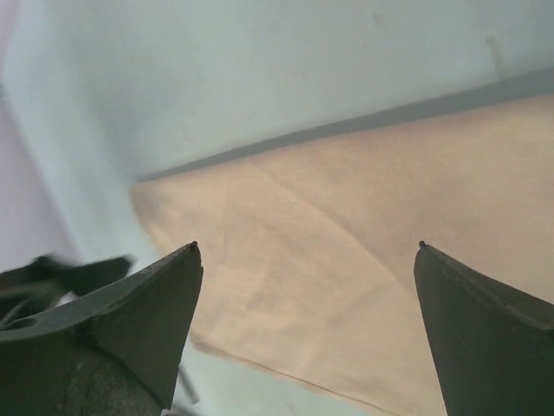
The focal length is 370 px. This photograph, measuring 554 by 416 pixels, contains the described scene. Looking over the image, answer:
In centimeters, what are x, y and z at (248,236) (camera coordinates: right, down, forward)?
(-2.6, 2.7, 35.8)

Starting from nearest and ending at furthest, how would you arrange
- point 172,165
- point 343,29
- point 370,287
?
point 343,29 → point 370,287 → point 172,165

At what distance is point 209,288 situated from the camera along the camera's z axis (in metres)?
0.454

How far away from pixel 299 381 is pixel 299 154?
25.3 cm

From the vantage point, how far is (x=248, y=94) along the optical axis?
29.2 centimetres

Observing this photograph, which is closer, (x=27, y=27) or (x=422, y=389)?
(x=422, y=389)

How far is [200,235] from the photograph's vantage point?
1.388ft

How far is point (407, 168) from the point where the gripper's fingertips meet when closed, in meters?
0.105

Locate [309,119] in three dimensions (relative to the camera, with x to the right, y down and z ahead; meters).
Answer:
(0.023, -0.062, 0.259)

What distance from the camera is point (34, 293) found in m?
0.312

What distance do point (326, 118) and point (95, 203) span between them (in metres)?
0.491

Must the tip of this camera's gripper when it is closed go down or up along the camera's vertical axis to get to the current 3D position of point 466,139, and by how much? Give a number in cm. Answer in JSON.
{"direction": "up", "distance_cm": 5.3}

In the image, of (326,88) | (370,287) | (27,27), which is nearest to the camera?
(326,88)

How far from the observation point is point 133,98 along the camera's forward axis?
1.365ft

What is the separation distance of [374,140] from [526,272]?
114mm

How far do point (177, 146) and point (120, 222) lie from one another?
0.240 meters

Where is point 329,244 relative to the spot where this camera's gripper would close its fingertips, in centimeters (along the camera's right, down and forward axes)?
(2.9, 1.2, 13.9)

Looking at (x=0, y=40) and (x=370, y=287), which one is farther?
(x=0, y=40)

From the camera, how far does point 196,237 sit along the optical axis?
432 millimetres

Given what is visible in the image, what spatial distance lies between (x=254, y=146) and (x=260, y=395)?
33.3 centimetres

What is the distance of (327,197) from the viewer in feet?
0.889

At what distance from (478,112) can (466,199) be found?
49 mm

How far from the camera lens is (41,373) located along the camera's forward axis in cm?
6.4

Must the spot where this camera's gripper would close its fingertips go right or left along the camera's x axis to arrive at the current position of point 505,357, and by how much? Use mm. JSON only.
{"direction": "right", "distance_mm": 37}

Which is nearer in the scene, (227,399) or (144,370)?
(144,370)

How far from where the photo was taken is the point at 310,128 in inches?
10.26

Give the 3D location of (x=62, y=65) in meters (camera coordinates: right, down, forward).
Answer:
(-0.277, -0.185, 0.508)
